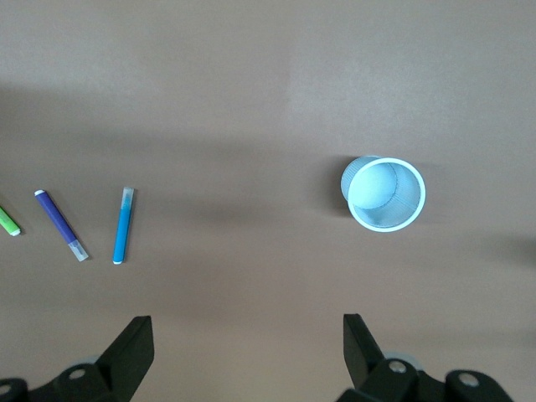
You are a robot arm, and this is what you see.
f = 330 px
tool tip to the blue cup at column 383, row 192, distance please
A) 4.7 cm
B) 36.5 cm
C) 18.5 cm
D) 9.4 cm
B
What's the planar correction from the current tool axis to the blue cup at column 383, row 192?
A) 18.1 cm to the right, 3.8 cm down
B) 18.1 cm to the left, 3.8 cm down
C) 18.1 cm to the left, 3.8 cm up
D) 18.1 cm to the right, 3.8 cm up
D
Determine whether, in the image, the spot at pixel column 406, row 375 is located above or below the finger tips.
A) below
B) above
A
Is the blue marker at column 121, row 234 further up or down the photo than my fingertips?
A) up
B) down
A
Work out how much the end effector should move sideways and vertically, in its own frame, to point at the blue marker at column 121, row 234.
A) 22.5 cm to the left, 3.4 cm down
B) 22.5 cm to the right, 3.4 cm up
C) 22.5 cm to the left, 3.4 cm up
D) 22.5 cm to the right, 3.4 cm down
A
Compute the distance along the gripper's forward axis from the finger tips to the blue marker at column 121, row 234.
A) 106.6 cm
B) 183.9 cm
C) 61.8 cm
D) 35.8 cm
D
